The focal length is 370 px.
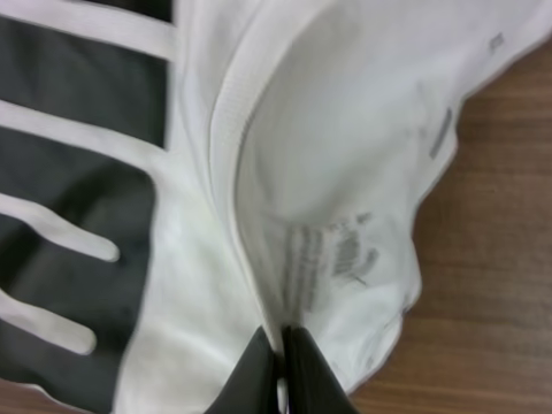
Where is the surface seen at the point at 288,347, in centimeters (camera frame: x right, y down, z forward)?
(0.3, 3.1, 8.2)

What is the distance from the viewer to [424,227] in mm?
145

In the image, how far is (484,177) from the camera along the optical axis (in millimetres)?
135

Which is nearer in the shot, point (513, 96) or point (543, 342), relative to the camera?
point (513, 96)

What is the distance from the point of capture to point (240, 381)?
0.212 ft

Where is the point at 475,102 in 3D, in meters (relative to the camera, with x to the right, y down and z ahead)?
(0.070, -0.037, 0.128)

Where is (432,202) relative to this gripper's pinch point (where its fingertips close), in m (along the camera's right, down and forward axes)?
(0.057, -0.036, 0.047)

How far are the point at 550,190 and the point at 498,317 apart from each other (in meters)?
0.055

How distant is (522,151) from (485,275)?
0.164 ft

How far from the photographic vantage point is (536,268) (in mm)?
140

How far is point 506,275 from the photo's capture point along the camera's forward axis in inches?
5.63

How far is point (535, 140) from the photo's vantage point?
5.01 inches

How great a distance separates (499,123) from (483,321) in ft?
0.264

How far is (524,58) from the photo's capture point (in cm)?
12.1

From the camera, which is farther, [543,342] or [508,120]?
[543,342]

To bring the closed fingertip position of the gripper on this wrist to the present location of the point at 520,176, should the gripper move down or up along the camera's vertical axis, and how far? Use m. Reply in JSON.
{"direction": "up", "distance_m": 0.046}

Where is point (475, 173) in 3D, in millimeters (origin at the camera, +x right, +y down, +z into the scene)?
(74, -13, 135)

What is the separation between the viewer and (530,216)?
0.442 ft

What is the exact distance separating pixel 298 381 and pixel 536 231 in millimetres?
119

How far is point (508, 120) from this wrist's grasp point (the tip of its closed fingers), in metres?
0.107

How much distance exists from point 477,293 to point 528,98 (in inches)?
3.01

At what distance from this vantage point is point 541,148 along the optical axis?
0.418 ft
